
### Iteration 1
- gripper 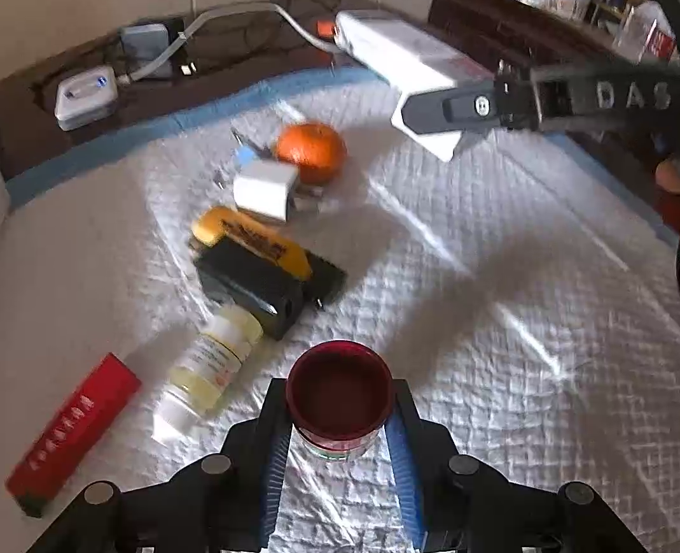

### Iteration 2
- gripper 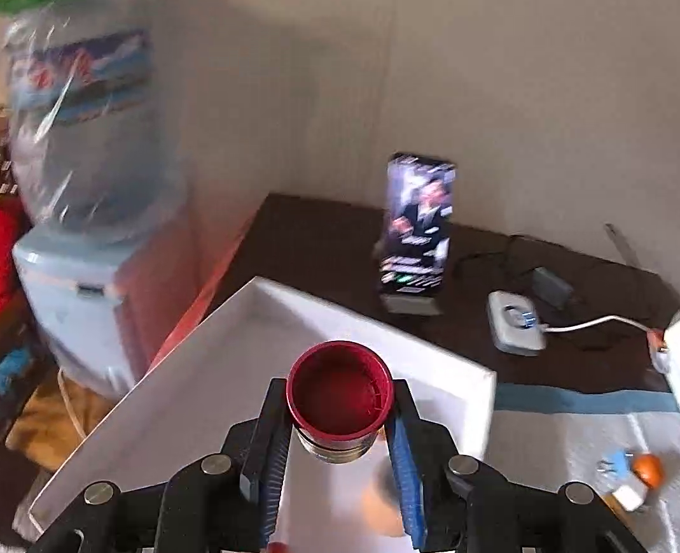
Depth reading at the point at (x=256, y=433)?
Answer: 8.8 cm
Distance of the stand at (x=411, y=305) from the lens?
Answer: 43.6 cm
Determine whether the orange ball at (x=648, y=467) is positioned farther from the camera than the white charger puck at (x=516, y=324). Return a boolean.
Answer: False
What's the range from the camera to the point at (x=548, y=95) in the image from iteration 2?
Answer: 54.8 cm
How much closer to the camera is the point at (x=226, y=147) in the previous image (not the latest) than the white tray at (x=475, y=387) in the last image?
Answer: 8.9 cm
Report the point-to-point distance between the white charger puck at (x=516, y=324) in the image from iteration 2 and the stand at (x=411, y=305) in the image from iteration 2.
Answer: 13.3 cm
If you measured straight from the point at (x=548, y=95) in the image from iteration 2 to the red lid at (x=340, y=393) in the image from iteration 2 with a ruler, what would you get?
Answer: 65.9 cm
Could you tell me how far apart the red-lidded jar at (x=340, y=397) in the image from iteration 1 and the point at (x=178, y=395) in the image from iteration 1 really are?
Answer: 6.4 cm
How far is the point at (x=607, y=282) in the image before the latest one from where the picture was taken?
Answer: 21.2 cm
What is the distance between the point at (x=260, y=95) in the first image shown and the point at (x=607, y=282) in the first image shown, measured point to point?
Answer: 29.5 cm
